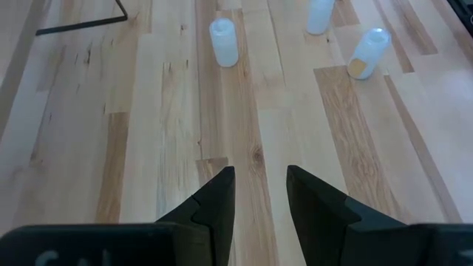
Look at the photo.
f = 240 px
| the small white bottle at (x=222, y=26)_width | 3.2 cm |
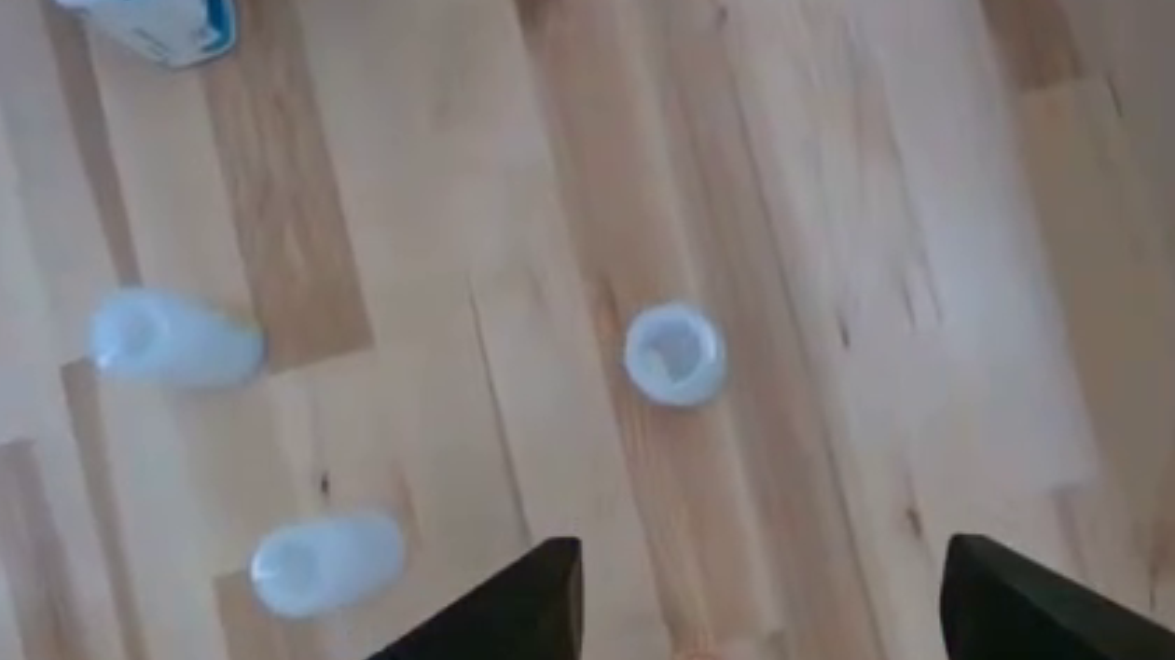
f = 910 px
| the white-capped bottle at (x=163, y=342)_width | 3.2 cm |
